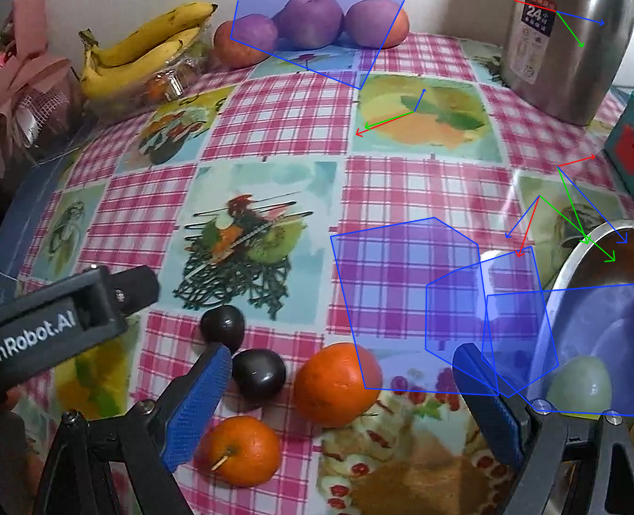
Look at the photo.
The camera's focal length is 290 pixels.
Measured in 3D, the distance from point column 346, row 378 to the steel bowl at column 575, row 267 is 0.127 m.
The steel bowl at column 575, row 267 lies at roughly 0.106 m from the camera.
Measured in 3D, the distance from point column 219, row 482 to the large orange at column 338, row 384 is 0.101 m.
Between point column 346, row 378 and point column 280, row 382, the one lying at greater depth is point column 280, row 382.
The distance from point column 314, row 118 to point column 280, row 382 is 0.194 m.
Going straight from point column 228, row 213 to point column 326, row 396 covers 0.139 m.
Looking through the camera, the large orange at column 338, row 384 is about 0.104 m away.
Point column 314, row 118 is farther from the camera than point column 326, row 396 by 0.116 m.
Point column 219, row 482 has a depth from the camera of 0.122 m.
